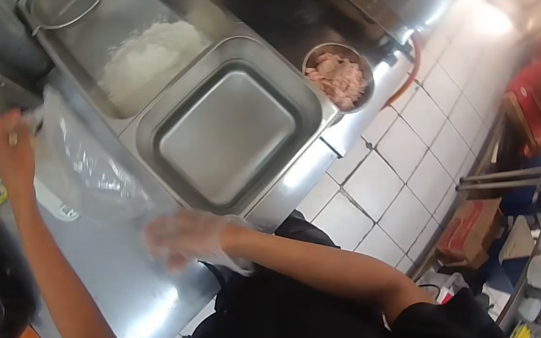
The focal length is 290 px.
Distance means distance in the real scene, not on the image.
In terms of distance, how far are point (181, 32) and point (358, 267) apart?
62.2cm

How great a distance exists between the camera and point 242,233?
15.04 inches

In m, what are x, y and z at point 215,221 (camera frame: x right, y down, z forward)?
(-0.075, 0.072, 0.387)

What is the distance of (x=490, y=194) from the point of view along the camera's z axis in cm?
132.8

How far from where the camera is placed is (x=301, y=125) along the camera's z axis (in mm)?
616

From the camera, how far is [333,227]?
1.477m

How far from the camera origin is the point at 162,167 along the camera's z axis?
0.552 meters

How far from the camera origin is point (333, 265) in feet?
1.221

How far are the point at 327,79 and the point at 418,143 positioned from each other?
4.113 ft

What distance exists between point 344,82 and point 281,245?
15.65 inches

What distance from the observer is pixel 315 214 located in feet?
4.808

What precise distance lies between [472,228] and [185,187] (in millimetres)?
1505

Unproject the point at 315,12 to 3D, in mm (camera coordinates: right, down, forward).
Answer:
(125, -431, 716)

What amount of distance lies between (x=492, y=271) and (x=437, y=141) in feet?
2.895

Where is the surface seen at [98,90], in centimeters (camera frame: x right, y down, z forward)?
(-40.1, -17.7, 57.7)

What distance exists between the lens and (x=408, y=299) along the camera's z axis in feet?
1.109

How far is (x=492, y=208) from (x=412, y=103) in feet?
2.672

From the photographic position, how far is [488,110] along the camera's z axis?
163.3 cm
